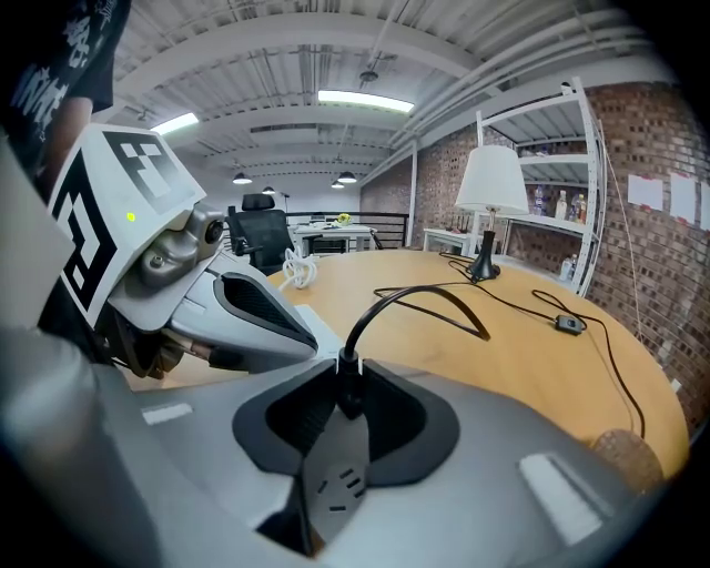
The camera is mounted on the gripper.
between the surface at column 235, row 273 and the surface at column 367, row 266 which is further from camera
the surface at column 367, row 266
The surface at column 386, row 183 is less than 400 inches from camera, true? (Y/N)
Y
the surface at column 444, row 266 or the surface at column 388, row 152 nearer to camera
the surface at column 444, row 266
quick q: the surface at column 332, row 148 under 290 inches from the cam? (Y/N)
Y
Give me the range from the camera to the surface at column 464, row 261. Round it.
22 inches
